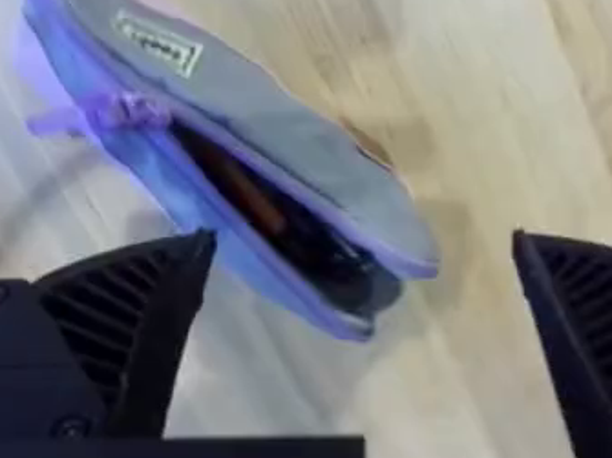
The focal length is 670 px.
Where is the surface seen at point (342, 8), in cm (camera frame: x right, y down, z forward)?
(2.0, -11.9, 35.3)

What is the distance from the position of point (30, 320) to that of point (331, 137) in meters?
0.198

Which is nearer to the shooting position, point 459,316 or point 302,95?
point 302,95

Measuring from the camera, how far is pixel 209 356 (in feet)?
1.260

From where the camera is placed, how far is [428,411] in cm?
41.3

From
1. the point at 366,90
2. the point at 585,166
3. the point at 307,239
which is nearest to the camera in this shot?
the point at 307,239

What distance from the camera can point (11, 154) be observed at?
0.345 meters

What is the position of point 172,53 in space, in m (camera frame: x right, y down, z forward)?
(-0.055, -0.073, 0.280)

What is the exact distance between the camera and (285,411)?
0.398m

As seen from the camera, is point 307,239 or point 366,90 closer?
point 307,239

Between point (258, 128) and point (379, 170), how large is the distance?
7.5 centimetres

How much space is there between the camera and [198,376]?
15.19 inches

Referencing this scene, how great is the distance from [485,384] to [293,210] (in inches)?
7.11

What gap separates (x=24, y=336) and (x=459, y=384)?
0.324 metres

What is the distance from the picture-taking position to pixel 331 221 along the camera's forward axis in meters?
0.277

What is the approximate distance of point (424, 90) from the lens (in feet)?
1.209

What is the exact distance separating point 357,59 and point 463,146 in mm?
80

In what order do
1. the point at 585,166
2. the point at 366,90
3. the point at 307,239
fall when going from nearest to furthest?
the point at 307,239 < the point at 366,90 < the point at 585,166

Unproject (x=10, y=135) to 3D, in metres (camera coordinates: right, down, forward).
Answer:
(-0.147, -0.047, 0.344)

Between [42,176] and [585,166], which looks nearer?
[42,176]

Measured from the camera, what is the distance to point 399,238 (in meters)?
0.297

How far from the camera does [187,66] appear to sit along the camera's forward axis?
27.8 cm

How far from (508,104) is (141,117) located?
0.219 meters
